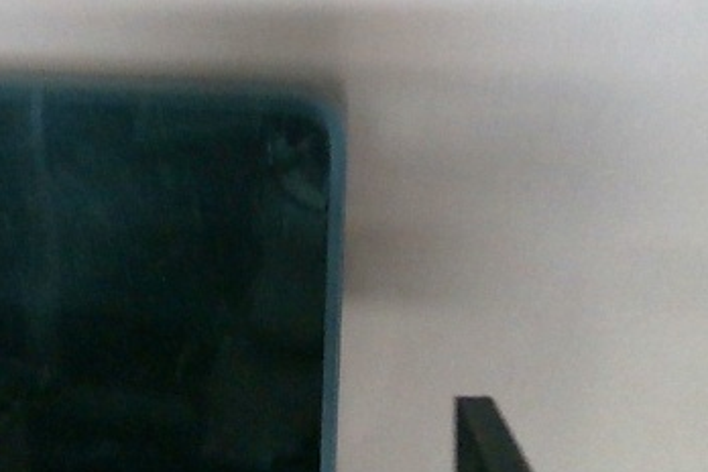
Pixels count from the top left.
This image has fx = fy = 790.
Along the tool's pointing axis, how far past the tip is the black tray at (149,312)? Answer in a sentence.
Along where the gripper points, the separation between its tips and the black tray at (149,312) is 157 millimetres.
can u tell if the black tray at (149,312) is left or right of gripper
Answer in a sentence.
Relative to my fingers, the black tray at (149,312) is on my left.
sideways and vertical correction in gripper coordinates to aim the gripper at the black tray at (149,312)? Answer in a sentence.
Aligning the claw with the black tray at (149,312) in the gripper frame takes 47 millimetres left and 34 millimetres down.
